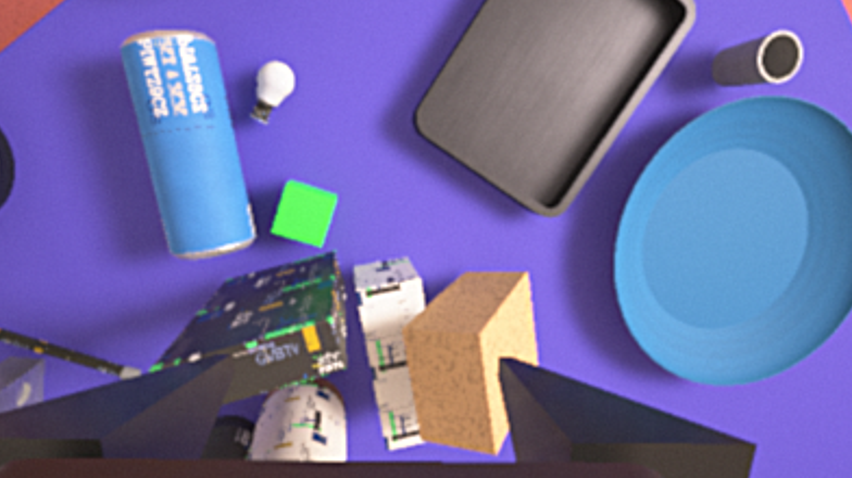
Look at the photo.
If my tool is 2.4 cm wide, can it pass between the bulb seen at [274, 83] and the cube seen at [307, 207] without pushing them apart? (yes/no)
Yes.
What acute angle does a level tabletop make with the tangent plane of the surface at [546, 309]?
0 degrees.
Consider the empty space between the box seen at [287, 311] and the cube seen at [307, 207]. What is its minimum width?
1.1 cm.
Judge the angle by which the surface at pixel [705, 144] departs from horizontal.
27 degrees.
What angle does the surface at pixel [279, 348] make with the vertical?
89 degrees.
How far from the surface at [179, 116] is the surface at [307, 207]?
9.2 cm.
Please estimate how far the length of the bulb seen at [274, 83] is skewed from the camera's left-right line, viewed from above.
63 degrees.
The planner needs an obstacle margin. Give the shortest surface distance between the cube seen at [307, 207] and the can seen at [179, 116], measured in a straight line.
1.3 cm.
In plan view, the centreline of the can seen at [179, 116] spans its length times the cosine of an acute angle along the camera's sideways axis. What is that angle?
82 degrees.
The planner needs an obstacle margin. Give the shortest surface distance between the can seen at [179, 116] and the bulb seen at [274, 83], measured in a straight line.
1.2 cm.
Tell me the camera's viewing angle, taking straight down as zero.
15 degrees.
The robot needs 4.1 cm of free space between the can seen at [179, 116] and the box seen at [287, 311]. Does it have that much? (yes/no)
No.
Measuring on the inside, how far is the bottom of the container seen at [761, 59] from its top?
4.1 cm.
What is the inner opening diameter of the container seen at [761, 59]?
3.1 cm.
